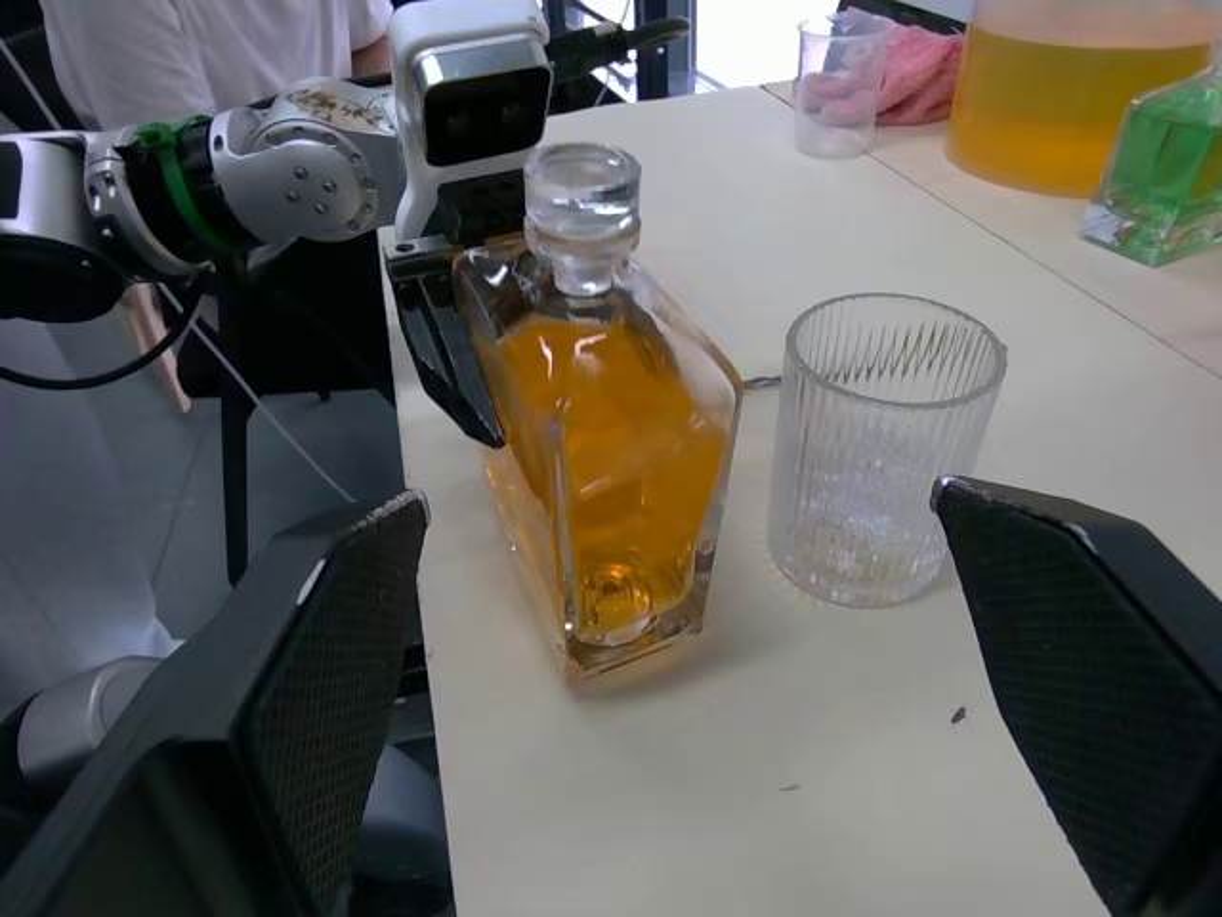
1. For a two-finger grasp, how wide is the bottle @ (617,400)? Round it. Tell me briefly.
The span of the bottle @ (617,400) from edge to edge is 6cm.
